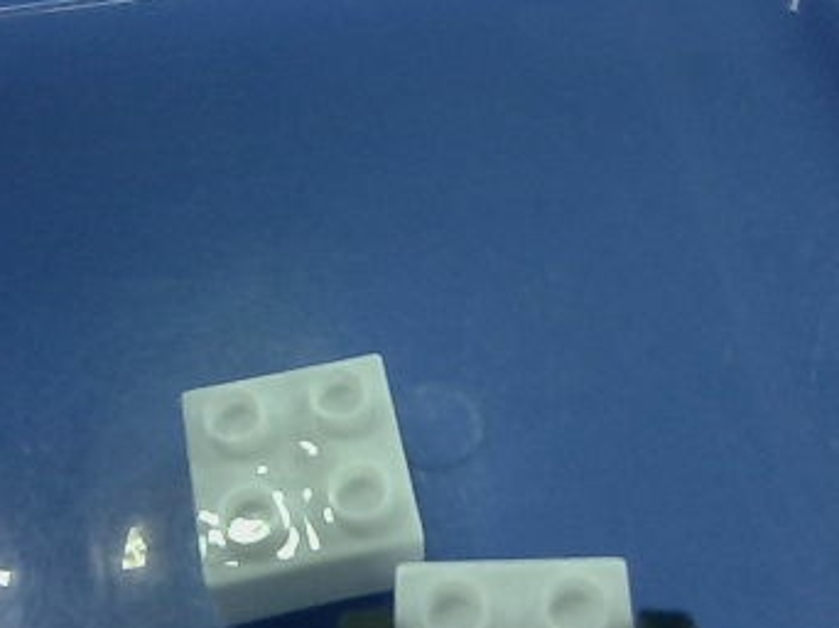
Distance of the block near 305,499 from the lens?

17.3 centimeters.

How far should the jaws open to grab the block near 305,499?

3.2 centimeters.

